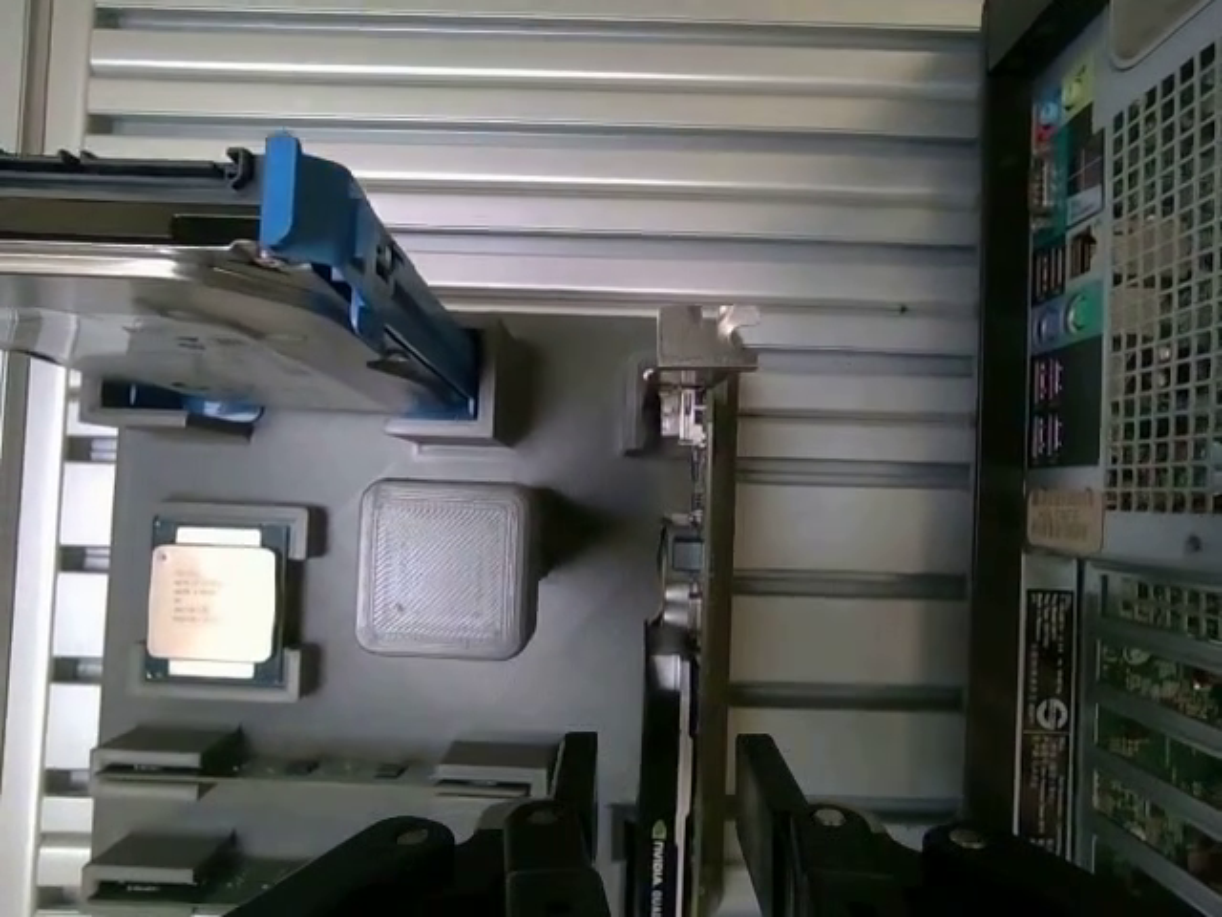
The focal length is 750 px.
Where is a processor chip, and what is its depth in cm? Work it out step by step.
Location: (210, 591)
Edge pixels: (149, 600), (276, 606)
Size in the image = √((276 - 149)² + (606 - 600)²) = 127 px
Actual size ≈ 4.3 cm
Distance from the camera = focal length × actual size / size in the image = 750 × 4.3 / 127 = 25.4 cm
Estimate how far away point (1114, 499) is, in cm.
20.4
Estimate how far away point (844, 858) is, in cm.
8.8
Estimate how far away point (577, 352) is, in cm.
26.6
